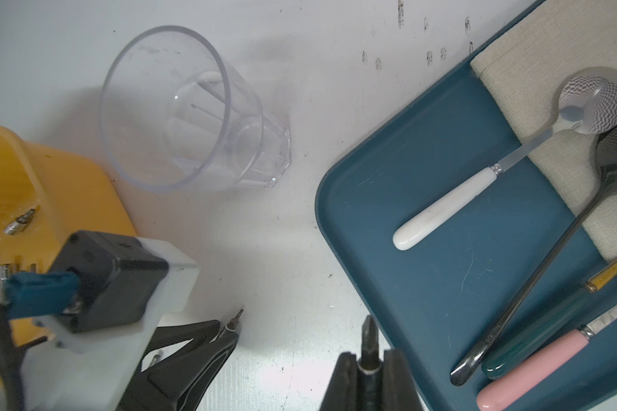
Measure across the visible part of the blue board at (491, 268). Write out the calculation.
Real span ≈ 15.4 cm
Opposite edges: (391, 344), (569, 211)
Apparent span = √((569 - 391)² + (344 - 211)²) = 222 px
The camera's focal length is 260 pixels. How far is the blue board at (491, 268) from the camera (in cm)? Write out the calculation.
Distance = focal length · real span / apparent span = 260 · 15.4 / 222 = 18.0 cm
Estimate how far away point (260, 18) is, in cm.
23.5
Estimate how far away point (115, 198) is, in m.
0.237
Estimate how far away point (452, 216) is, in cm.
19.8
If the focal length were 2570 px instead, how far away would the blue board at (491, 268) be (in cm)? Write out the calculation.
Distance = focal length · real span / apparent span = 2570 · 15.4 / 222 = 178.3 cm
